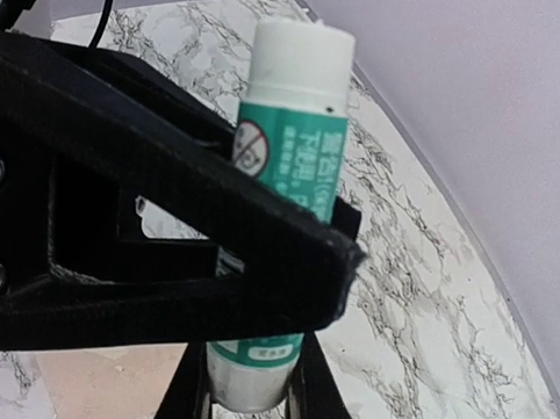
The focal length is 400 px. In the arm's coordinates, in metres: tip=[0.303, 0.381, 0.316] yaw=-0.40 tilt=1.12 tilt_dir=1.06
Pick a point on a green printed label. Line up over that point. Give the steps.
Green printed label: at (291, 149)
Where the gripper would land: (237, 354)
Offset right in the image ~ -0.004 m
Offset up in the image ~ 0.022 m
Image right, in the arm's axes = (cos(yaw), sin(yaw)) = (cos(-0.40), sin(-0.40)) = (0.921, -0.389)
Image up, in the arm's axes = (-sin(yaw), cos(yaw)) = (0.389, 0.921)
Move = offset right * image right + offset up * image up = -0.004 * (0.921, -0.389) + 0.022 * (0.389, 0.921) = (0.005, 0.022) m
New position = tip + move = (0.303, 0.381) + (0.005, 0.022) = (0.308, 0.403) m
Distance to move = sqrt(0.005**2 + 0.022**2) = 0.023 m
Lined up before moving (within 0.02 m)? 0.023 >= 0.02, so no
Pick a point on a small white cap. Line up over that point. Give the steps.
Small white cap: at (303, 60)
Where the gripper would land: (237, 354)
Offset right in the image ~ -0.004 m
Offset up in the image ~ 0.033 m
Image right, in the arm's axes = (cos(yaw), sin(yaw)) = (cos(-0.40), sin(-0.40)) = (0.921, -0.389)
Image up, in the arm's axes = (-sin(yaw), cos(yaw)) = (0.389, 0.921)
Move = offset right * image right + offset up * image up = -0.004 * (0.921, -0.389) + 0.033 * (0.389, 0.921) = (0.009, 0.032) m
New position = tip + move = (0.303, 0.381) + (0.009, 0.032) = (0.312, 0.413) m
Distance to move = sqrt(0.009**2 + 0.032**2) = 0.033 m
Lined up before moving (within 0.02 m)? 0.033 >= 0.02, so no
